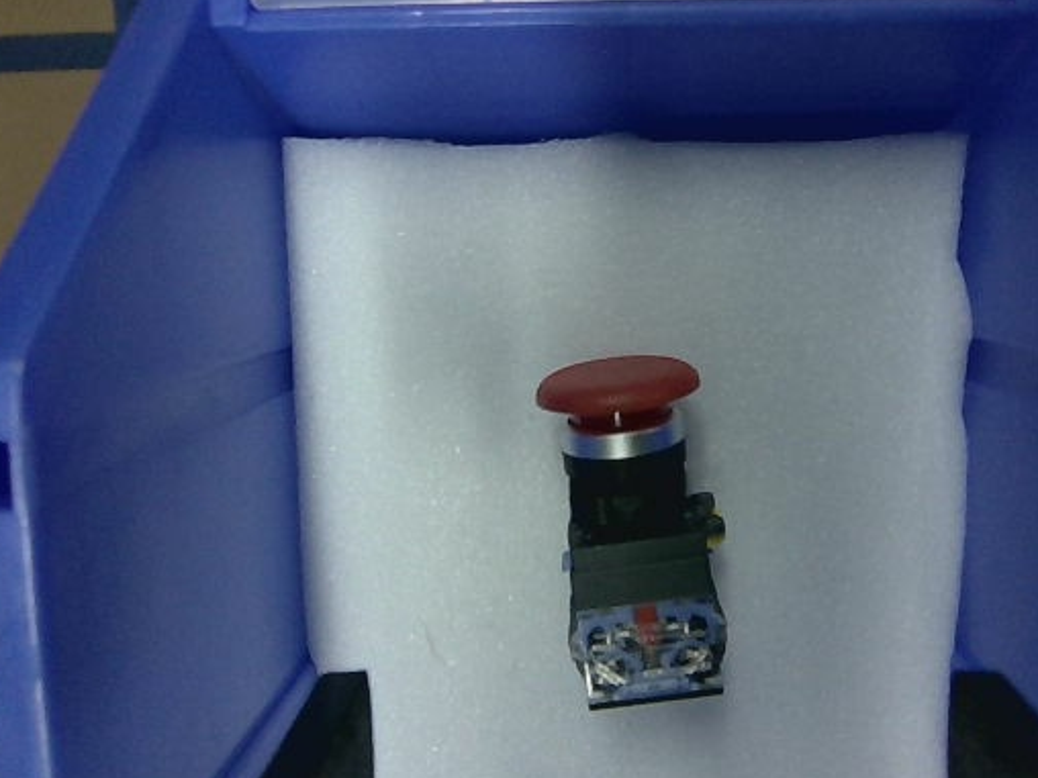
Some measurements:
### How long is the red button at its longest point? [centimeters] Just the number.
3.6

